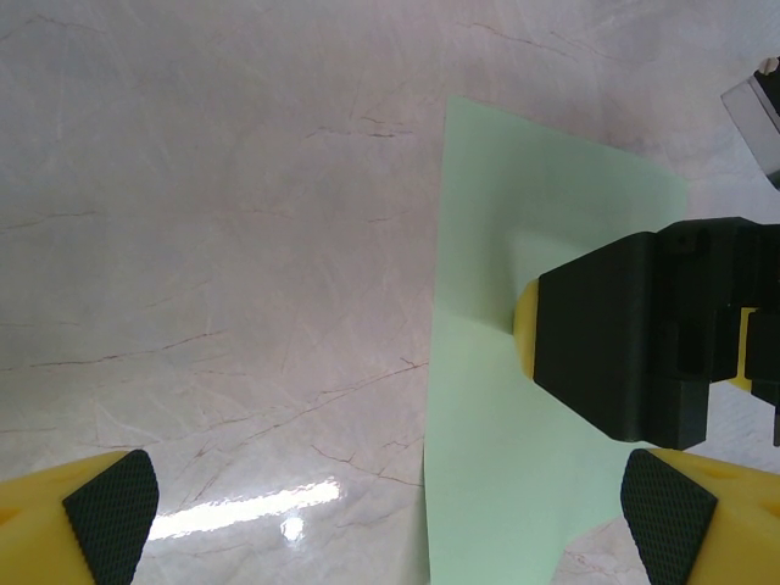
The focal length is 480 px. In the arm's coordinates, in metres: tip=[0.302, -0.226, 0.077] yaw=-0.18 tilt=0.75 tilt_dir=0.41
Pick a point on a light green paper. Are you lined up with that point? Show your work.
Light green paper: pixel (521, 475)
Spot straight below the gripper: (262, 404)
Error right in the image ≈ 0.120 m
Error up in the image ≈ -0.055 m
Image right, in the arm's axes = (cos(yaw), sin(yaw)) = (cos(-0.18), sin(-0.18)) = (0.984, -0.179)
Image up, in the arm's axes = (-sin(yaw), cos(yaw)) = (0.179, 0.984)
Move = error right × image right + error up × image up = 0.120 × (0.984, -0.179) + (-0.055) × (0.179, 0.984) = (0.108, -0.076) m
New position = tip + move = (0.302, -0.226) + (0.108, -0.076) = (0.410, -0.302) m
Distance to move = √(0.108² + (-0.076)²) = 0.132 m
Lined up (within 0.02 m)? 0.132 ≥ 0.02, so no
